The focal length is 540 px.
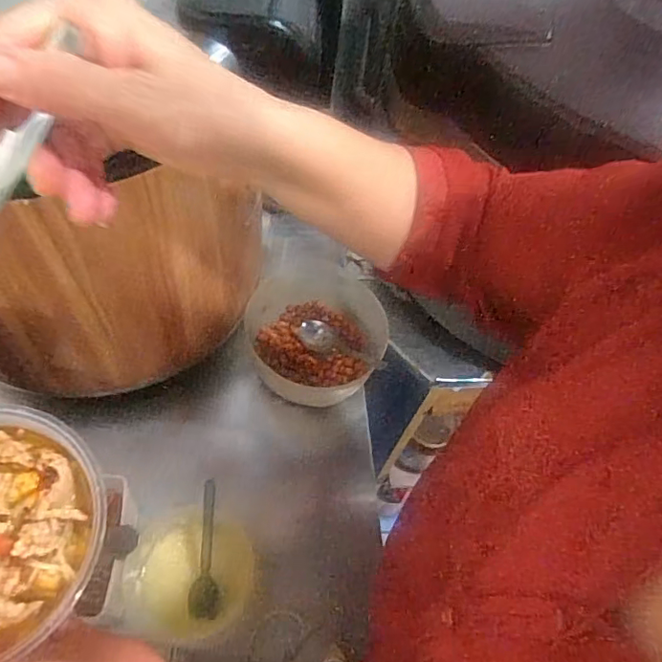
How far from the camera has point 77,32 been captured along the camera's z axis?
213 mm

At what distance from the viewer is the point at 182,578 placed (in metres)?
0.497

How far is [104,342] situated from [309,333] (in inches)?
9.54

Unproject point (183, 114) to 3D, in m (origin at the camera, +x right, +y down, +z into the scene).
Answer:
(-0.063, -0.093, 0.230)

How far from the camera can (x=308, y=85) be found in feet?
1.783

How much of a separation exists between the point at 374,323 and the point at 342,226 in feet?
1.075

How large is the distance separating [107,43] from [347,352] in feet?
1.552

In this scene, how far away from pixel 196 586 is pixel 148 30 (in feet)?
1.505

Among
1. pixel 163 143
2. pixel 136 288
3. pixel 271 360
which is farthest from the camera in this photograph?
pixel 271 360

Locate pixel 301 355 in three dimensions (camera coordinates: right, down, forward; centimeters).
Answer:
(-3.5, 2.9, 63.6)

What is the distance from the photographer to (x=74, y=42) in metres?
0.213

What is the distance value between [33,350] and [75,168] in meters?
0.285

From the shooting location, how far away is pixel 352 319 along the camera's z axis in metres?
0.675

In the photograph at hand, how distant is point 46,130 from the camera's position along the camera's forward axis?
0.223 metres

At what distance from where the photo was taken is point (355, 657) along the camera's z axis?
49.3cm

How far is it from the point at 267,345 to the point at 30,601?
0.372 meters

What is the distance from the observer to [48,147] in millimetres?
228

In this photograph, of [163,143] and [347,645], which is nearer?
[163,143]

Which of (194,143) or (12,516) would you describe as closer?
(194,143)

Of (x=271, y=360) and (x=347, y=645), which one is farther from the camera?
(x=271, y=360)

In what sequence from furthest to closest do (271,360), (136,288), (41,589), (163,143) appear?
(271,360) > (136,288) > (41,589) > (163,143)

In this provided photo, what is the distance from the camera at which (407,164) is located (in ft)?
1.136

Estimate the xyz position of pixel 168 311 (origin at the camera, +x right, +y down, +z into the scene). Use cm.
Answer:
(-15.1, -1.8, 50.1)
